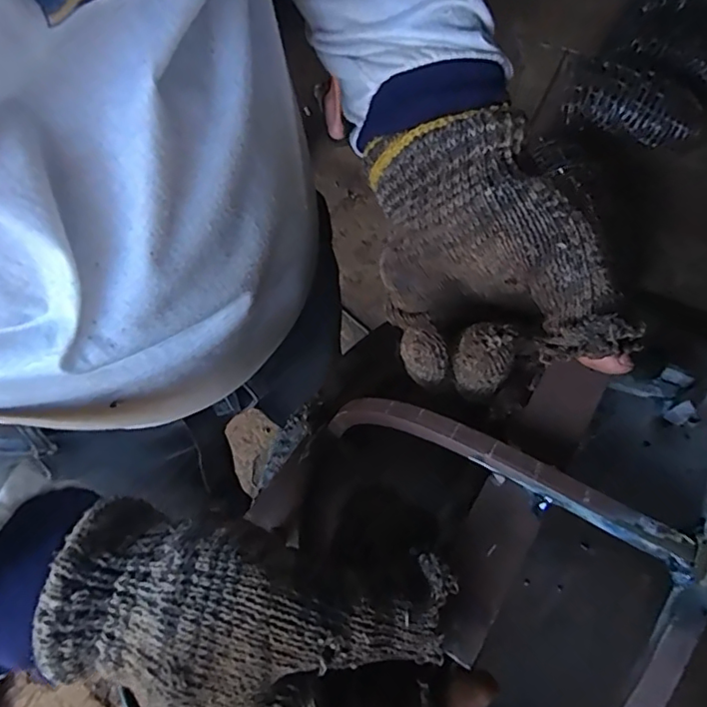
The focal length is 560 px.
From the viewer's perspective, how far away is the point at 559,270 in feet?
0.775

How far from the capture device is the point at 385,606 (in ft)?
0.634

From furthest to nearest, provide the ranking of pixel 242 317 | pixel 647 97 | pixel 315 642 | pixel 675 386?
pixel 647 97, pixel 675 386, pixel 242 317, pixel 315 642

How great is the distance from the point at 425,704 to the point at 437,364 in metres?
0.128

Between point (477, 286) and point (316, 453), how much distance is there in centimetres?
14.1

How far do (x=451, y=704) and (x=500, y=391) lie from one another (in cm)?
12.6

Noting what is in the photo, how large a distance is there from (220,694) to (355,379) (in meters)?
0.217

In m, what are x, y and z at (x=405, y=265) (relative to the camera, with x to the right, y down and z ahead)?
(0.026, -0.044, 0.282)

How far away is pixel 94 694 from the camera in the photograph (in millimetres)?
1001

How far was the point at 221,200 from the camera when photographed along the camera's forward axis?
237mm

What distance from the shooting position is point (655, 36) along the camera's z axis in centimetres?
177.6

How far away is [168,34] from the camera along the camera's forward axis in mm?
196

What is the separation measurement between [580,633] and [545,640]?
1.9 cm

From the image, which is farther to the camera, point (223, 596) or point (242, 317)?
point (242, 317)

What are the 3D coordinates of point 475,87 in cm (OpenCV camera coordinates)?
(5.7, -12.4, 26.1)

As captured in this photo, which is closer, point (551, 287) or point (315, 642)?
point (315, 642)

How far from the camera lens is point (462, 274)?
0.863 ft

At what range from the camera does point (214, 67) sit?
22.8 centimetres

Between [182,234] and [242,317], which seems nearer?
[182,234]

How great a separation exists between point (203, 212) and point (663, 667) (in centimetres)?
23.7

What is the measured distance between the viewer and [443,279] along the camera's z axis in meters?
0.274

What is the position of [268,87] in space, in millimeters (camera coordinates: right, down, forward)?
(-39, -120, 254)

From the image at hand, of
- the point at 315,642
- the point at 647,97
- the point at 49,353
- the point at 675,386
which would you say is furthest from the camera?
the point at 647,97
